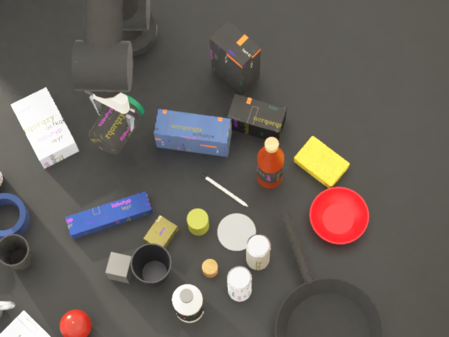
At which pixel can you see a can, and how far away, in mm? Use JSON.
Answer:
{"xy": [257, 251], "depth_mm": 2362}

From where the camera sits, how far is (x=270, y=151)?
2.34 m

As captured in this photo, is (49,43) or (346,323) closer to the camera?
(346,323)

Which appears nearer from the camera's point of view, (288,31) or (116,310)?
(116,310)

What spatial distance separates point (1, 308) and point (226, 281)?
0.51m

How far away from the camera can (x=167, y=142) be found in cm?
254.0

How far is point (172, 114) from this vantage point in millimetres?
2504

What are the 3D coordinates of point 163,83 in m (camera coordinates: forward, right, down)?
(2.634, -0.149, -0.207)

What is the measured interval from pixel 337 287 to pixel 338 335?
10.6 cm

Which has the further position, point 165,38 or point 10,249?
point 165,38

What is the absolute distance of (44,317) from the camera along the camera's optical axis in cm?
246.2

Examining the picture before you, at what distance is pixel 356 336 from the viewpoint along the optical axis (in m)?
2.43

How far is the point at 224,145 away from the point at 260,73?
0.24 metres

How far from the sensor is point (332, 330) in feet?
7.99

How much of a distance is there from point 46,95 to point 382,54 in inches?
32.06

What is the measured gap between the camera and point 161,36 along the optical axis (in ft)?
8.77

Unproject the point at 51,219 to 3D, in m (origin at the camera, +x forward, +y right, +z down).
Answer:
(2.533, -0.403, 0.119)

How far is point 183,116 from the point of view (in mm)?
2502
